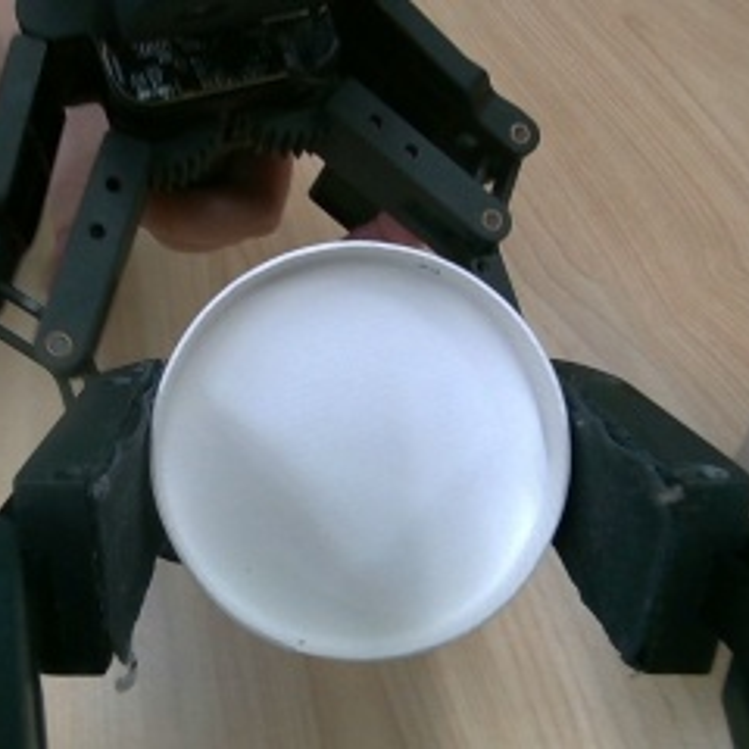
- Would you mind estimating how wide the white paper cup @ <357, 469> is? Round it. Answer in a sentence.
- The real width of the white paper cup @ <357, 469> is roughly 2 in.
